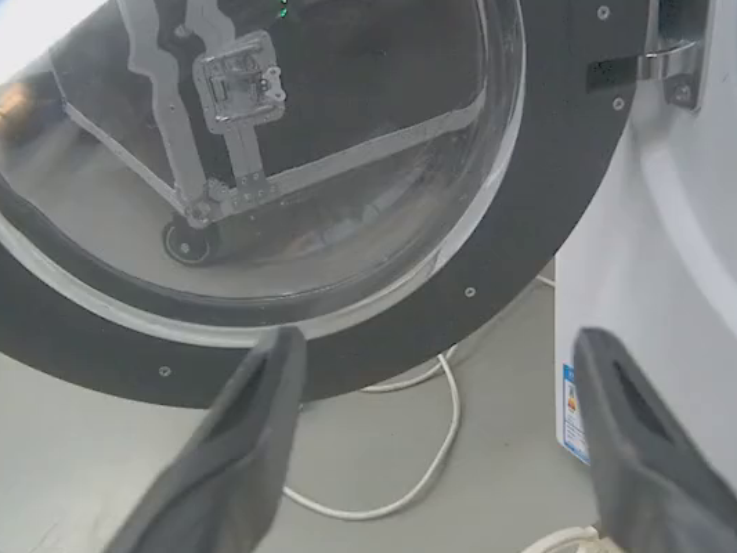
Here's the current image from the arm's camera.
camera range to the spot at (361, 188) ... 16.2 inches
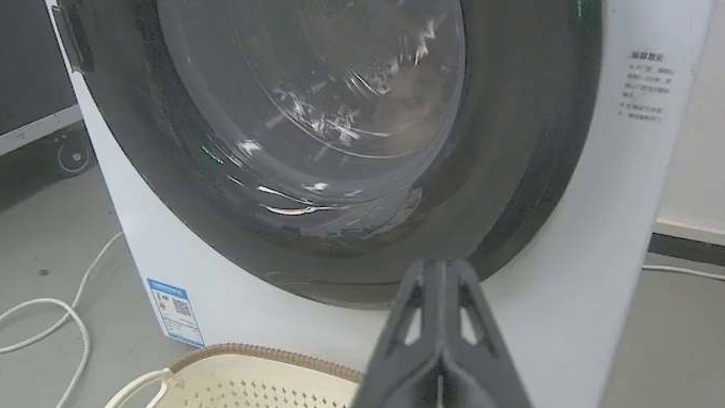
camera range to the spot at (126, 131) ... 22.4 inches
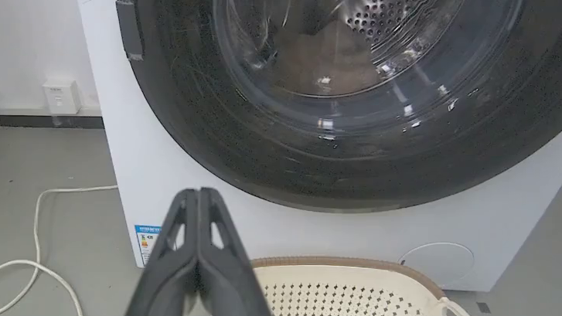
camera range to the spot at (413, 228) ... 23.7 inches
